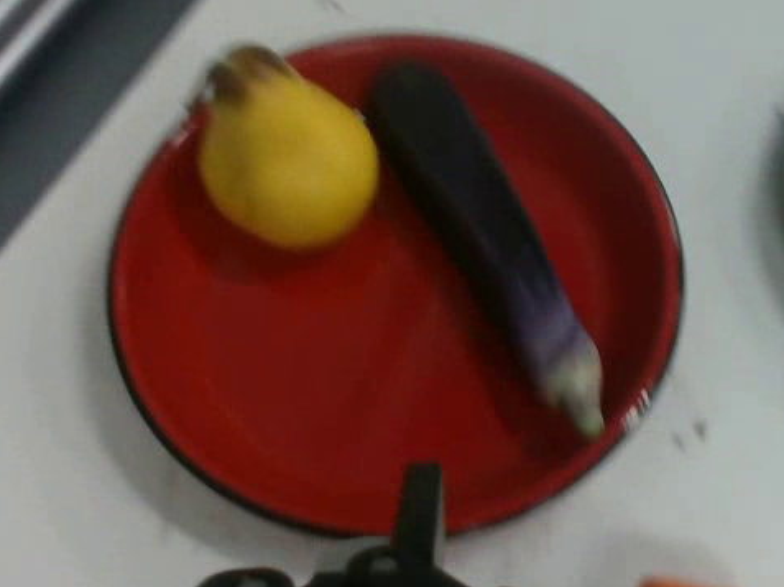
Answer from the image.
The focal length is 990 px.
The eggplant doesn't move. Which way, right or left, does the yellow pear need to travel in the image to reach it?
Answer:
right
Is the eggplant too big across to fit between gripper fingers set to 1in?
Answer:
yes
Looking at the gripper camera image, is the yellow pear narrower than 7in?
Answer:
yes
